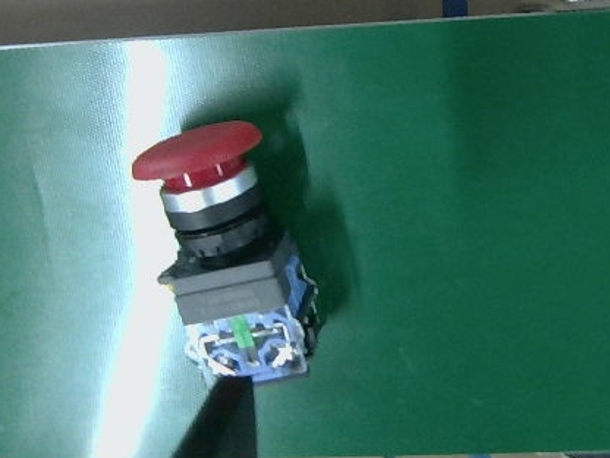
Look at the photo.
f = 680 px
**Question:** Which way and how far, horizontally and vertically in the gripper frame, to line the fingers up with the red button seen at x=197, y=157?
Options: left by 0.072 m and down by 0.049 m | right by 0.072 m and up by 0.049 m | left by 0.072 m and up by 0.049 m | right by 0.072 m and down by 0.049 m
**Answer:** left by 0.072 m and up by 0.049 m

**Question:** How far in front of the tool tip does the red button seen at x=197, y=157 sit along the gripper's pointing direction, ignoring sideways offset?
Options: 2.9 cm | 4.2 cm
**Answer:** 4.2 cm

